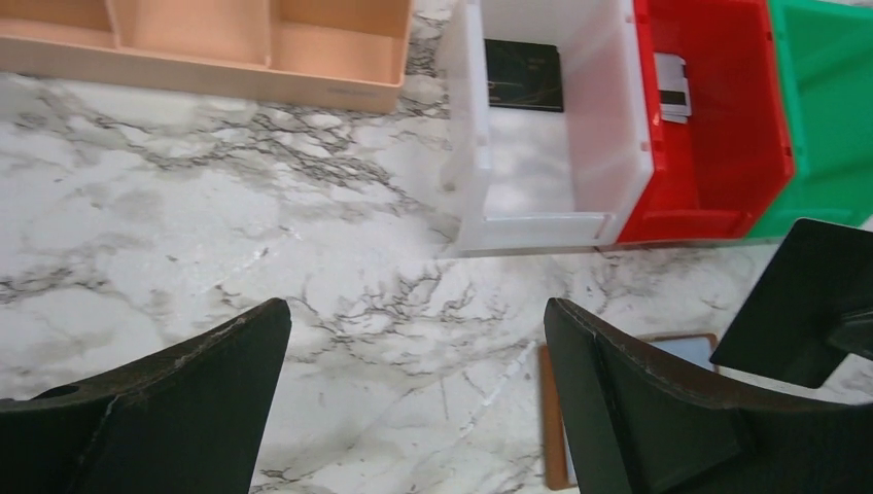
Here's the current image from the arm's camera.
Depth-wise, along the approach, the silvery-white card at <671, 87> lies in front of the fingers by 277 mm.
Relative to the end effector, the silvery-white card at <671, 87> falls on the right.
